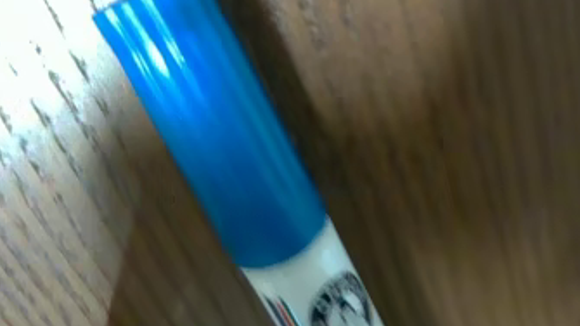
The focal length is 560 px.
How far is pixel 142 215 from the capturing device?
0.294 ft

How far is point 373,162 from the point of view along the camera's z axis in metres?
0.088

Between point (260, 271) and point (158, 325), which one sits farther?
point (158, 325)

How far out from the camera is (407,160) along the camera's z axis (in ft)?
0.288

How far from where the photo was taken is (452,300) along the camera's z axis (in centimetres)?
9.9

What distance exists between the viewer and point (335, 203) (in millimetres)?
90

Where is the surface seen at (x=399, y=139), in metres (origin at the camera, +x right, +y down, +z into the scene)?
(0.017, -0.004, 0.086)

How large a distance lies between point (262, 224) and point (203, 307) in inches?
1.19

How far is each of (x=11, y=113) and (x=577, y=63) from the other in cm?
8.3

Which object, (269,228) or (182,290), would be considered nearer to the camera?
(269,228)

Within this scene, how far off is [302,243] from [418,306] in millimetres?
35

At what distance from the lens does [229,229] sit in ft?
0.250

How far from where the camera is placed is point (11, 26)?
0.077 m

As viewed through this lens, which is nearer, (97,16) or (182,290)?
(97,16)

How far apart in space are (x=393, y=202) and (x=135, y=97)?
0.042 metres

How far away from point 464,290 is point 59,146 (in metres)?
0.071

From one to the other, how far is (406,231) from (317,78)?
1.19 inches

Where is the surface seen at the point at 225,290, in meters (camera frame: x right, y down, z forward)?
(-0.011, 0.022, 0.096)

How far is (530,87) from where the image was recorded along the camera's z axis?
84mm

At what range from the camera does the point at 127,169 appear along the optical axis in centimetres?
8.7

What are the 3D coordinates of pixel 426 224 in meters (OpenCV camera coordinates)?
(0.023, 0.010, 0.093)
